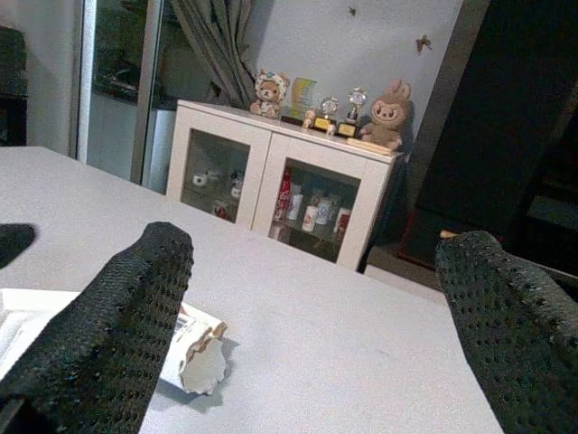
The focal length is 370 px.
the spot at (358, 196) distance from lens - 39.6 inches
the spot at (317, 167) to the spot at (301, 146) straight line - 3.3 inches
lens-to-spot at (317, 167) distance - 42.3 inches
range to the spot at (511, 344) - 2.8 inches
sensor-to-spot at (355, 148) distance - 38.8 inches
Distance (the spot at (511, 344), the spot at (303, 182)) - 42.3 inches
